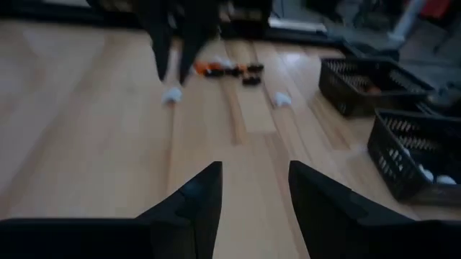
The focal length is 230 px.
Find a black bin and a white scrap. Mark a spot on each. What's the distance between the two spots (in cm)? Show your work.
Black bin: at (415, 139), depth ≈ 31.4 cm
White scrap: at (171, 96), depth ≈ 33.5 cm
Offset across the image ≈ 34.0 cm
Depth offset = 33.5 - 31.4 = 2.1 cm
Total distance = √(offset across the image² + depth offset²) = √(34.0² + 2.1²) = 34.1 cm
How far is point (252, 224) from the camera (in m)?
0.211
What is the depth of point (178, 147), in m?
0.266
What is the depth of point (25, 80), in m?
0.312
